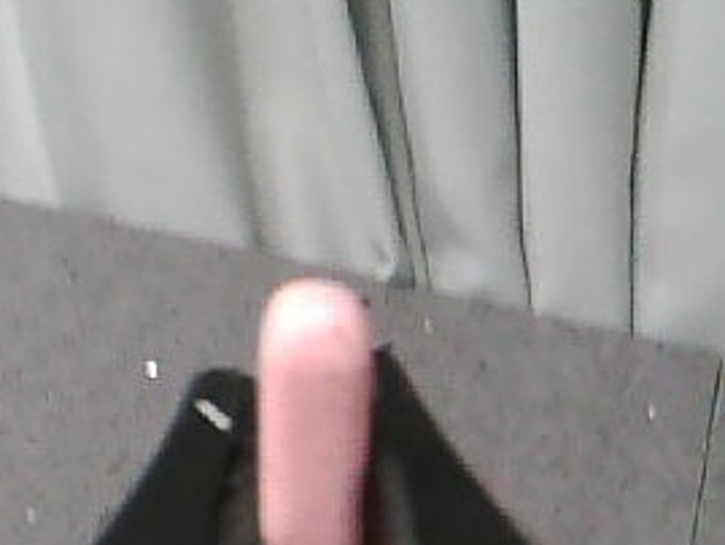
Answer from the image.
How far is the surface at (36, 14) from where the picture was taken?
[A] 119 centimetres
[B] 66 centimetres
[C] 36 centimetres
[B] 66 centimetres
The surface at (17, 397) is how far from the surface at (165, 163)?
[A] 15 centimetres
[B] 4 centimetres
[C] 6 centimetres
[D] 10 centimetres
[A] 15 centimetres
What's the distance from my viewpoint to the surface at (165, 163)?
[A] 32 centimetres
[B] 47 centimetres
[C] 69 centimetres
[C] 69 centimetres
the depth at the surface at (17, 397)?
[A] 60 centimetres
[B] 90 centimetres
[A] 60 centimetres
